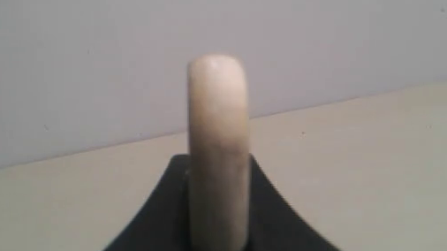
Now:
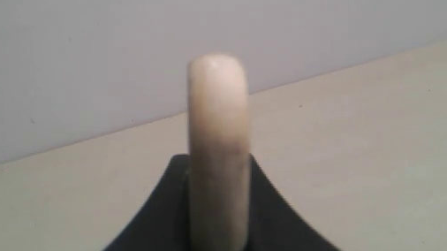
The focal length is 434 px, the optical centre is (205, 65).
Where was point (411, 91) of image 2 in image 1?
[412, 127]
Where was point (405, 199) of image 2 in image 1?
[395, 232]
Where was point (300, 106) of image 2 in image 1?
[303, 133]
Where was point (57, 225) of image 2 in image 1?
[61, 230]
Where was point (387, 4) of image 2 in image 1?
[394, 40]
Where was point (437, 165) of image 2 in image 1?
[430, 202]
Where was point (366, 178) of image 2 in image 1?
[360, 208]
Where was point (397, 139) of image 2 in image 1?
[393, 172]
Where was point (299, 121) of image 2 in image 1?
[301, 148]
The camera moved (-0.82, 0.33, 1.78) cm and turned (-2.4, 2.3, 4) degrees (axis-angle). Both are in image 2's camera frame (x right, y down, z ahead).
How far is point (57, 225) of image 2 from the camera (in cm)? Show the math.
In image 1: (61, 230)
Lens distortion: small
With the camera's turn undone = (61, 230) rotated by (2.4, -2.3, -4) degrees = (55, 222)
Shift in y = 222 − 225 = -3 px, too small to triangulate
Depth ≈ 40.2 cm
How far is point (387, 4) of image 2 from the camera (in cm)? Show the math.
In image 1: (394, 40)
Lens distortion: small
With the camera's turn undone = (394, 40) rotated by (2.4, -2.3, -4) degrees = (372, 10)
Shift in x = 372 − 387 = -15 px
Pixels from centre = 372 − 205 = 167 px
Depth = (focal length × move right − pixels from centre × move ahead) ÷ shift = (434 × (-0.82) − 167 × 1.78) ÷ (-15) = (-355.88 − 297.26) ÷ (-15) = -653.14 ÷ (-15) = 43.5 cm
